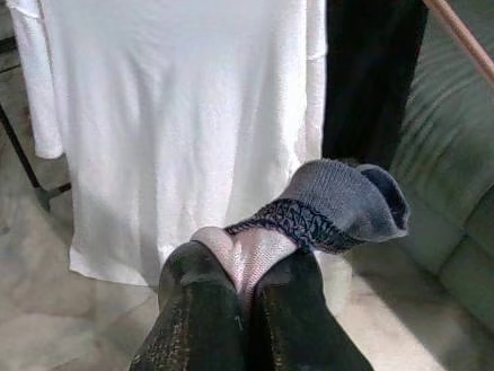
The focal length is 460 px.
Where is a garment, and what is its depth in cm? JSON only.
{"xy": [174, 86], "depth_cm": 64.4}
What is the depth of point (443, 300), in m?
0.948
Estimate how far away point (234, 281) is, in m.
0.077
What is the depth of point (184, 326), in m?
0.065
